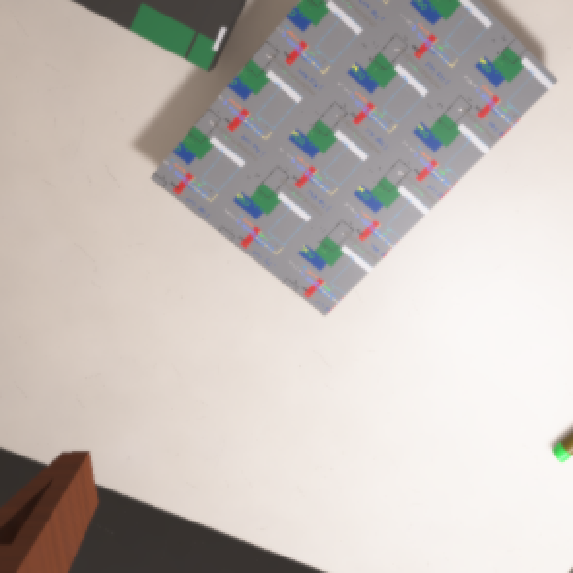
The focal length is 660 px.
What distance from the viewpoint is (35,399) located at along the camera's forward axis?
509 mm

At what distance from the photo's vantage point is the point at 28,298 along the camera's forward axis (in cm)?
47.4

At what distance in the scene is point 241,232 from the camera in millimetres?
419

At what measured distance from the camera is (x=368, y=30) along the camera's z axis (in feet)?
1.180

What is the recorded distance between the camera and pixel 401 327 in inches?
18.27

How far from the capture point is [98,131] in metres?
0.420

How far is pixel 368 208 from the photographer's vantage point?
15.98 inches

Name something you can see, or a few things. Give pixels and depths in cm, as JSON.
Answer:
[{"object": "book", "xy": [354, 115], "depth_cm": 38.1}]

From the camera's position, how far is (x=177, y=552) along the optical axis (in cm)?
75.2
